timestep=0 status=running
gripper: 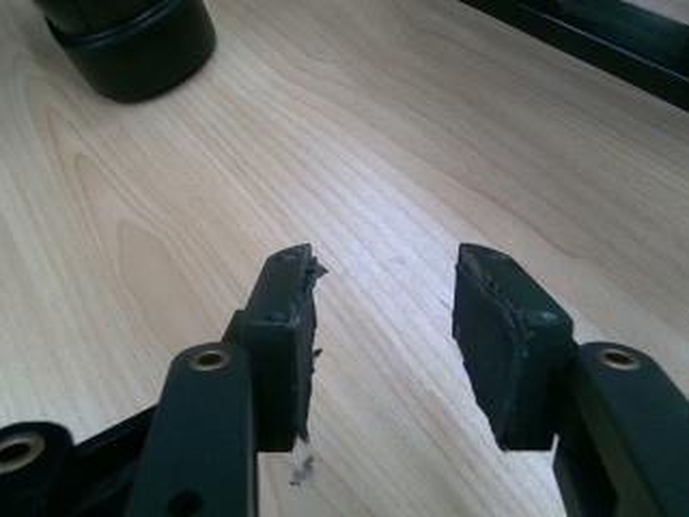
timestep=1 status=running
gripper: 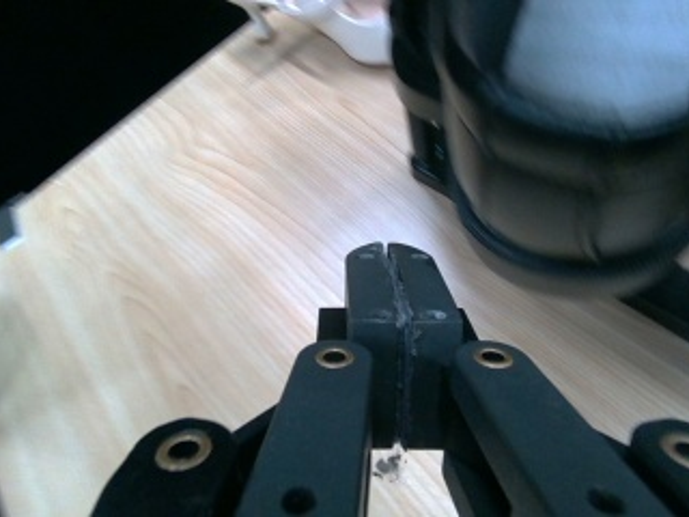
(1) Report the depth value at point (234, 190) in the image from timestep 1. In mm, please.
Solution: 357
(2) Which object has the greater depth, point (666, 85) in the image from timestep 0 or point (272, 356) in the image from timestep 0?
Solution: point (666, 85) in the image from timestep 0
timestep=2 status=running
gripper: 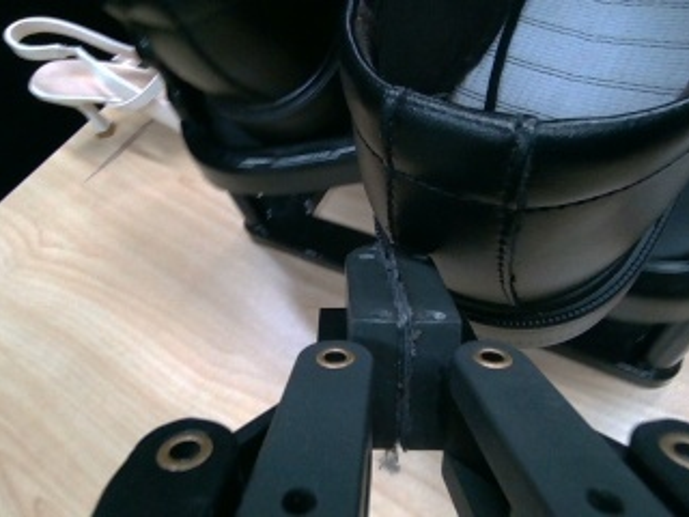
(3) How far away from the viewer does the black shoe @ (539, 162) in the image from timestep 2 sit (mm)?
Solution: 83
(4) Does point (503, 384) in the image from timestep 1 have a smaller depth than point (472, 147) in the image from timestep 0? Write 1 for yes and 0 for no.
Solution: 1
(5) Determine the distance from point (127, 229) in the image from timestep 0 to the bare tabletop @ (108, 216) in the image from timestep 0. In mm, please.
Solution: 15
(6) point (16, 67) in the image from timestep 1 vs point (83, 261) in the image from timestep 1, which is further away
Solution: point (16, 67) in the image from timestep 1
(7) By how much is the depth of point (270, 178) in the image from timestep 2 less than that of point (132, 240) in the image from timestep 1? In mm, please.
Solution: 143
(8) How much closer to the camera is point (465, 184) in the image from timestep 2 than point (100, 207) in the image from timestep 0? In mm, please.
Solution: 132
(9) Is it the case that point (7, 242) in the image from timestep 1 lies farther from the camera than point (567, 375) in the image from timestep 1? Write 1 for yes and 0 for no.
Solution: 1
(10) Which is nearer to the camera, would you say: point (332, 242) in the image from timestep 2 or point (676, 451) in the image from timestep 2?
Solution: point (676, 451) in the image from timestep 2
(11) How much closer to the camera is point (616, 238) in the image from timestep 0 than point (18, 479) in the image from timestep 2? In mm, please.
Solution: 109
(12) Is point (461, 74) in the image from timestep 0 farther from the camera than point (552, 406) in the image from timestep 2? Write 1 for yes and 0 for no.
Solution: 1
